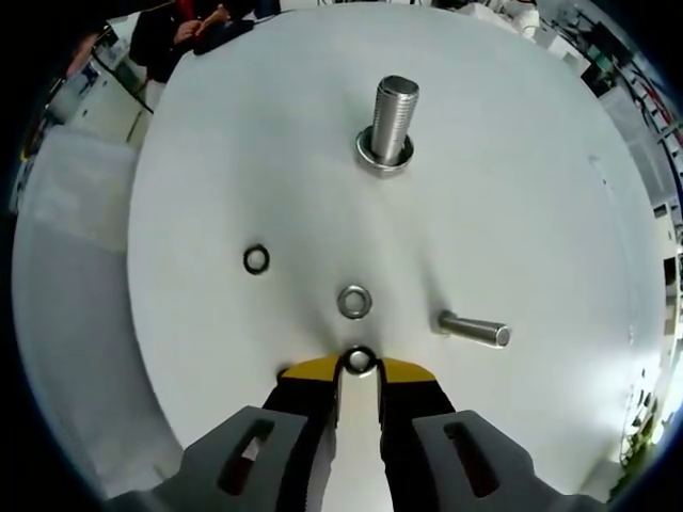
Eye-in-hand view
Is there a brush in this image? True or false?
false
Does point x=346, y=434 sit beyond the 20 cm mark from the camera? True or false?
false
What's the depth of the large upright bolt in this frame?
Looks like 8.6 cm.
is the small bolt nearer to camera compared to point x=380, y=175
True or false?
true
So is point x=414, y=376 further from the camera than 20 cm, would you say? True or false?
false
